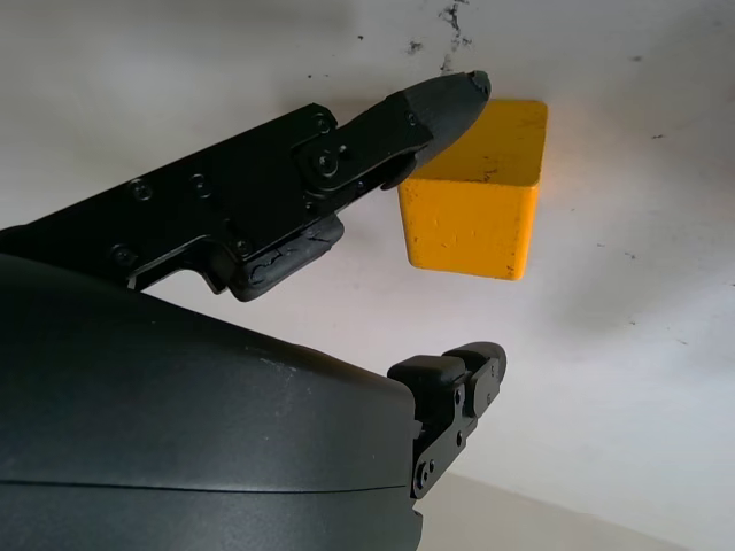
> How far away from the viewer does the surface at (37, 33) sit?
1. 74.8 centimeters
2. 39.7 centimeters
3. 140.9 centimeters
4. 21.1 centimeters
4
> How far away from the viewer does the surface at (494, 432) sit?
1. 42.4 centimeters
2. 93.0 centimeters
1
> How far away from the viewer does the surface at (32, 101) sit?
1. 24.9 centimeters
2. 14.4 centimeters
1
> How far away from the viewer does the surface at (654, 55) sit?
1. 6.6 centimeters
2. 14.0 centimeters
2
> How far away from the viewer does the surface at (524, 486) sit?
1. 28.6 centimeters
2. 52.3 centimeters
3. 95.4 centimeters
4. 15.7 centimeters
2
> How far away from the viewer does the surface at (170, 106) sit?
1. 22.3 centimeters
2. 10.8 centimeters
1
